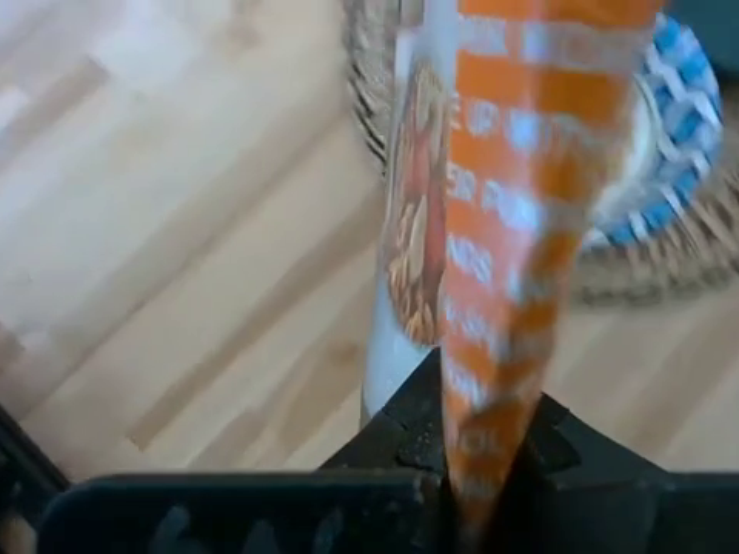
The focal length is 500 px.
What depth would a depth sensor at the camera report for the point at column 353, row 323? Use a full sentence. Along the camera's viewing axis, the point at column 353, row 323 is 33.2 centimeters out.
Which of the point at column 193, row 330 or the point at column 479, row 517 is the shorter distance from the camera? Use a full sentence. The nearer to the camera, of the point at column 193, row 330 and the point at column 479, row 517, is the point at column 479, row 517.
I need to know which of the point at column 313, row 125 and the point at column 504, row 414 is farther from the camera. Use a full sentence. Out of the point at column 313, row 125 and the point at column 504, row 414, the one further from the camera is the point at column 313, row 125.
